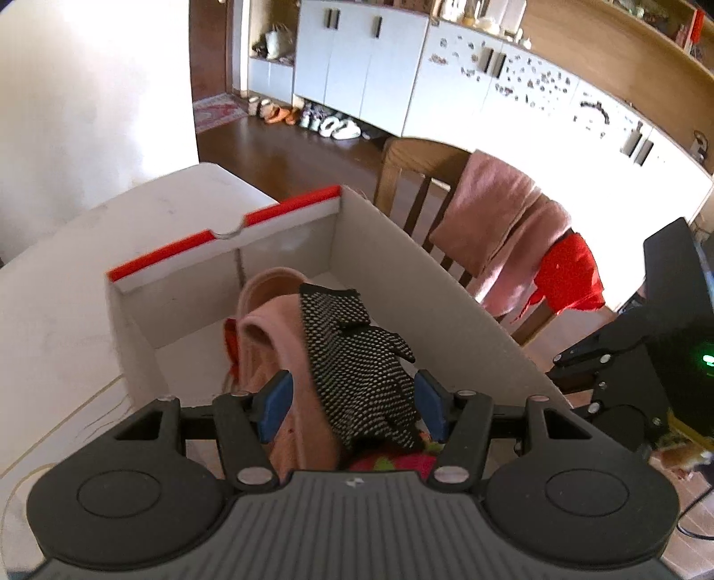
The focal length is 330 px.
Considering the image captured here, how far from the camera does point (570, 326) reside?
1.401 meters

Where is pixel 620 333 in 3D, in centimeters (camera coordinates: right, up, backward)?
(17.5, -2.4, -16.7)

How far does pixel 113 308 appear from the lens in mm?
173

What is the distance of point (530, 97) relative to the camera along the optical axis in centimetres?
123.5

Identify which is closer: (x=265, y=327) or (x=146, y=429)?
(x=146, y=429)

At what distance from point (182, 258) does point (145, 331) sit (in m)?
0.078

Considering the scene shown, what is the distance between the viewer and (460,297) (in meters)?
0.223

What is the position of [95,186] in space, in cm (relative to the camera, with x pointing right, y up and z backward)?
(-91.2, 39.1, -86.3)

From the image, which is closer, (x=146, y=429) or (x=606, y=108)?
(x=146, y=429)

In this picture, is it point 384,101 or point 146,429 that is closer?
point 146,429

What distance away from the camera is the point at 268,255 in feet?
0.918

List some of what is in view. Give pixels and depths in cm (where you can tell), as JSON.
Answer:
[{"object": "pink slipper", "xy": [267, 338]}, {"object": "wooden chair", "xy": [414, 169], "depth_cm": 60.3}, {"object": "black dotted glove", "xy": [357, 357], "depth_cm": 21.8}, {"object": "pink scarf", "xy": [496, 214], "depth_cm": 54.0}]

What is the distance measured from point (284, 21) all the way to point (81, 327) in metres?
2.865

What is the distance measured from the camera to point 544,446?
2.47 inches

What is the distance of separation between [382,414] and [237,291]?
17.6 centimetres

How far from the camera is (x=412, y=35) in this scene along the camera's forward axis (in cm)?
139.9

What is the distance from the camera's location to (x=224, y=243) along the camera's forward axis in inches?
9.38

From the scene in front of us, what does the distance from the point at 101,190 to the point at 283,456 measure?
1.222 m
